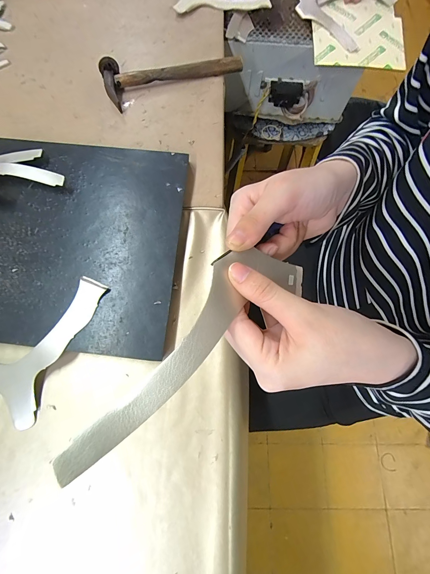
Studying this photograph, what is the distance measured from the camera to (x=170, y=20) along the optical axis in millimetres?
515

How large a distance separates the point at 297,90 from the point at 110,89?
0.40 metres

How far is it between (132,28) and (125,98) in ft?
0.55

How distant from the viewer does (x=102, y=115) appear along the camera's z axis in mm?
450

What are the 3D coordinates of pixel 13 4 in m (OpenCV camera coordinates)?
(-0.396, -0.554, 0.523)

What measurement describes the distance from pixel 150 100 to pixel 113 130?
8.5 centimetres

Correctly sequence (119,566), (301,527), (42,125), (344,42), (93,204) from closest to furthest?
(119,566), (93,204), (42,125), (344,42), (301,527)

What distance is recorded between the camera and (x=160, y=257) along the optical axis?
0.35 metres

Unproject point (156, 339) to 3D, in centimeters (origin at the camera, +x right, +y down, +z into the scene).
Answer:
(-7.1, 6.4, 32.5)

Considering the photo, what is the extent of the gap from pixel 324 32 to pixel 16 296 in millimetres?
719

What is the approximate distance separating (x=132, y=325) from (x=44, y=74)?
0.49 m

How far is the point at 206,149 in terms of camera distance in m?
0.43

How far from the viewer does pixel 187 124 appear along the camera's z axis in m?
0.44

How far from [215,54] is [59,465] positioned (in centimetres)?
61.6

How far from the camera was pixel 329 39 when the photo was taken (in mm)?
521

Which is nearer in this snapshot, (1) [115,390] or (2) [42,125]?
(1) [115,390]

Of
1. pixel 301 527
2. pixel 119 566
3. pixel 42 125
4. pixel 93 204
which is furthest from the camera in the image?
pixel 301 527

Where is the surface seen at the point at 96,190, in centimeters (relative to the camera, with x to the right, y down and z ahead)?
(-16.9, -13.8, 38.1)

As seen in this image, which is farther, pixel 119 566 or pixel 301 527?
pixel 301 527

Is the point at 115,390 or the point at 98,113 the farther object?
the point at 98,113

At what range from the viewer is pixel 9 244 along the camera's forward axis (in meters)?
0.36

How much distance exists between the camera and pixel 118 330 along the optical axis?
32.8 centimetres

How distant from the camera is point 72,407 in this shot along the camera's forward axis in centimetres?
32.4
